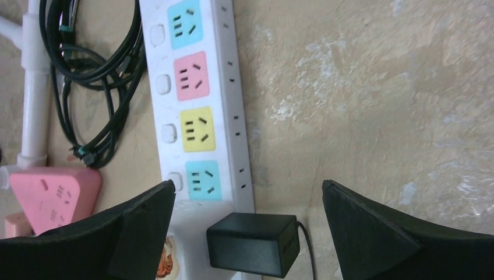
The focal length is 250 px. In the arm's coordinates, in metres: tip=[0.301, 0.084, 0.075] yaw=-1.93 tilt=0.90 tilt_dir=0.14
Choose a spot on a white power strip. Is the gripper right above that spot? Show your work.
White power strip: pixel (187, 25)
Where the gripper would land: (288, 173)
Gap right in the image ~ -0.066 m
Gap up in the image ~ 0.114 m
Image right, in the arm's axes = (cos(yaw), sin(yaw)) = (cos(-1.93), sin(-1.93)) = (-0.352, -0.936)
Image up, in the arm's axes = (-sin(yaw), cos(yaw)) = (0.936, -0.352)
Move = gap right * image right + gap up * image up = -0.066 * (-0.352, -0.936) + 0.114 * (0.936, -0.352) = (0.130, 0.022) m
Target = tip + move = (0.301, 0.084) + (0.130, 0.022) = (0.431, 0.106) m
Length of the move = sqrt(0.130**2 + 0.022**2) = 0.132 m
Lined up (within 0.02 m)? 0.132 >= 0.02, so no
